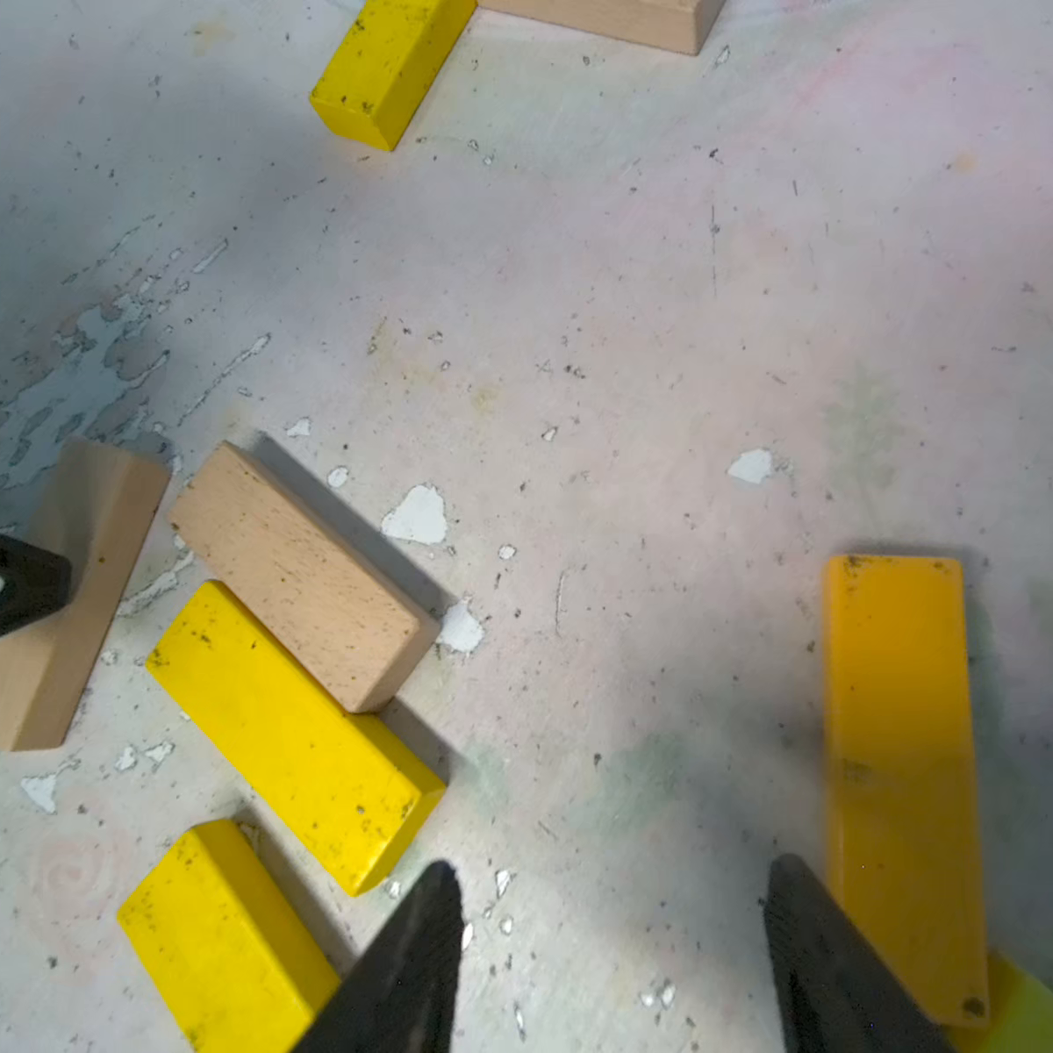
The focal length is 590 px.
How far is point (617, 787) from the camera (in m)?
0.154
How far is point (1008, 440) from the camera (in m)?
0.156
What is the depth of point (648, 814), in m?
0.152
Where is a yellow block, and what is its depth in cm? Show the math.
Position in the image: (341, 780)
Edge pixels: (246, 778), (329, 695)
Size in pixels = √((329 − 246)² + (778 − 695)²) = 117 px
True size ≈ 3.0 cm
Distance = focal length × true size ÷ size in pixels = 590 × 3.0 ÷ 117 = 15.1 cm
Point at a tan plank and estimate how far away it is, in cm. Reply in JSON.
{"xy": [25, 677], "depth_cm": 18.1}
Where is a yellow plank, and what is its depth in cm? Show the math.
Position in the image: (903, 849)
Edge pixels: (826, 796), (975, 787)
Size in pixels = √((975 − 826)² + (796 − 787)²) = 149 px
True size ≈ 3.1 cm
Distance = focal length × true size ÷ size in pixels = 590 × 3.1 ÷ 149 = 12.3 cm
